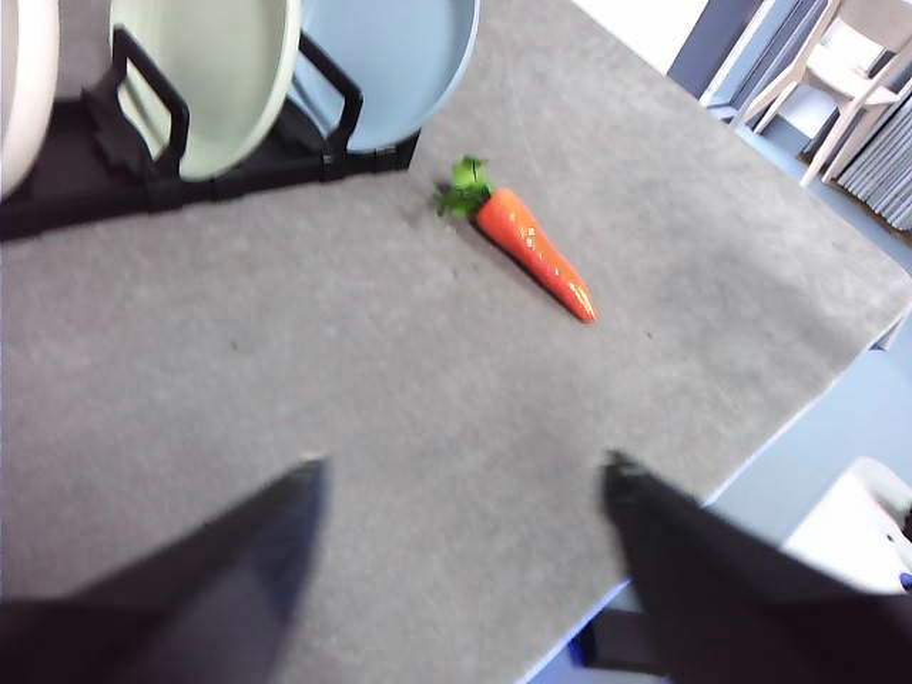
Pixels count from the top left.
Prompt: Along the gripper's pointing direction, would the plate at x=225, y=53 lie beyond a 81cm advance? Reply YES or NO.
Response: NO

Prompt: Along the gripper's pointing direction, would the carrot at x=499, y=210 lie beyond a 69cm advance? Reply YES or NO.
Response: NO

Prompt: Compute the x-y correction (end-effector frame, no approach) needed to point the gripper at the plate at x=225, y=53.
Response: left by 16.9cm, up by 10.2cm

Prompt: Is my end effector aligned on the carrot at x=499, y=210 inside 1cm? Reply YES or NO.
Response: NO

